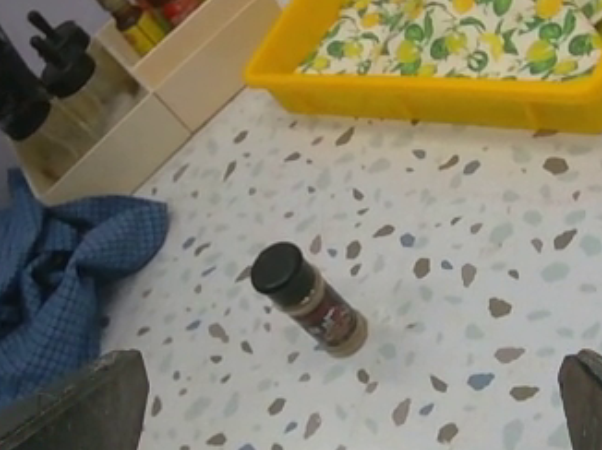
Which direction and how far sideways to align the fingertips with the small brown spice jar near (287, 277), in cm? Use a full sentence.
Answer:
The TCP must translate sideways to align with the small brown spice jar near (287, 277), by 4.5 centimetres to the left.
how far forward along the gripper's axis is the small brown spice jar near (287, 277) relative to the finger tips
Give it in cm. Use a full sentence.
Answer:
Depth-wise, along the approach, the small brown spice jar near (287, 277) lies in front of the fingers by 22.7 centimetres.
